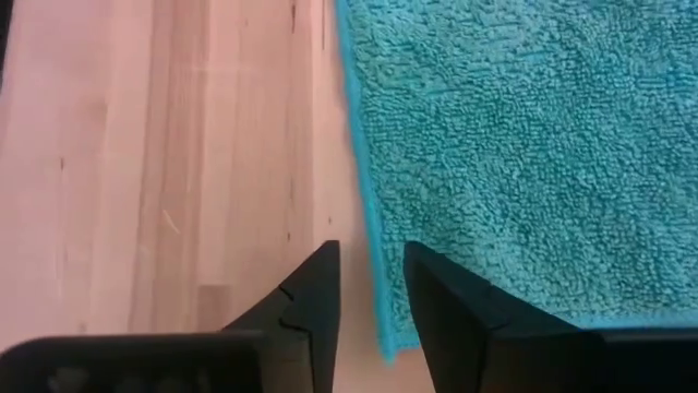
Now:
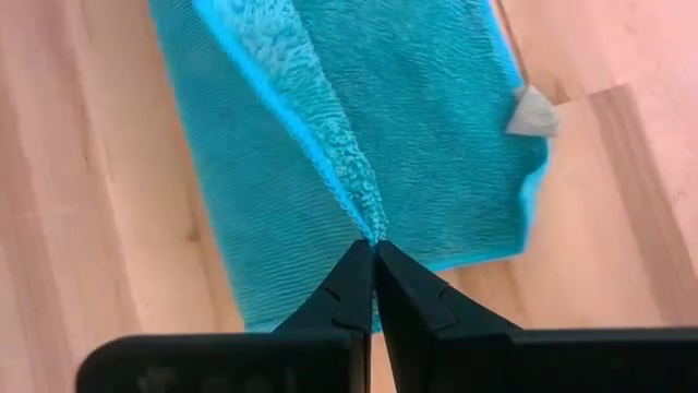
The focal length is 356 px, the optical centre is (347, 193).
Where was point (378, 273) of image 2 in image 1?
on the gripper
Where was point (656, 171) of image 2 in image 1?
out of view
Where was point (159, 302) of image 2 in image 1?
[351, 223]
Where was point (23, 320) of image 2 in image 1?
[142, 204]
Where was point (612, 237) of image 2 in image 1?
out of view
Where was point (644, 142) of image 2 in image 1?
out of view
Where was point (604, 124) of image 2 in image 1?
out of view
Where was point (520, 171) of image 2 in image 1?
out of view
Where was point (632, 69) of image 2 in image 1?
out of view
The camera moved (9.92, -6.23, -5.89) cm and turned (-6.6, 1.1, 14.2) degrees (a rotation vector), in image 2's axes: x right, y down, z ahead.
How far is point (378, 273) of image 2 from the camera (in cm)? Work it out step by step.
In image 1: it moves with the camera, so can't triangulate
Depth ~ 9.1 cm
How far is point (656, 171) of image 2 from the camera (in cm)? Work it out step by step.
In image 1: out of view, so can't triangulate
Depth ~ 16.0 cm
